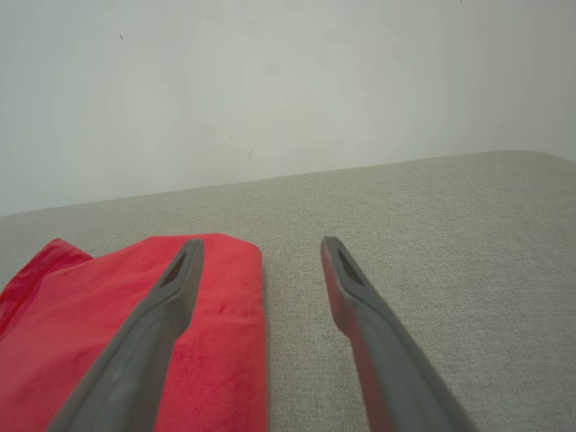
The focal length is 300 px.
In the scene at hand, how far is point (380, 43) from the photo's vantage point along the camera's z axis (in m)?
0.518

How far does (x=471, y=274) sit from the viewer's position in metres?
0.220

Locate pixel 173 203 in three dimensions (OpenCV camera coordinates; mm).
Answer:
(-163, -19, 411)

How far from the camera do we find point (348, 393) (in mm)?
159

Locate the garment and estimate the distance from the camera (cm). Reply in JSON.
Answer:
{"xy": [26, 336], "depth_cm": 18.1}

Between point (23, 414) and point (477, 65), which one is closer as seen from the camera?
point (23, 414)

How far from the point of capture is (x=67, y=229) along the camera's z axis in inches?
15.07

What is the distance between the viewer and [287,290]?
0.227m

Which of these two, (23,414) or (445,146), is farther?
(445,146)

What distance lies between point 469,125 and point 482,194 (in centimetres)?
31.6

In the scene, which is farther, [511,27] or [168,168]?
[168,168]

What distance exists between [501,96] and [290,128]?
0.383 m

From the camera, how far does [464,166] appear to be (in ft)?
1.297

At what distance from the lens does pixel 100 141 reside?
24.16 inches

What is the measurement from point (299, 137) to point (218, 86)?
0.180 meters

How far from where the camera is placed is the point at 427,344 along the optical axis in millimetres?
178

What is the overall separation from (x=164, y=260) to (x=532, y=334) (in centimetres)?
25.2

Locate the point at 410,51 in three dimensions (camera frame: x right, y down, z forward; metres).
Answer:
(0.207, -0.278, 0.521)
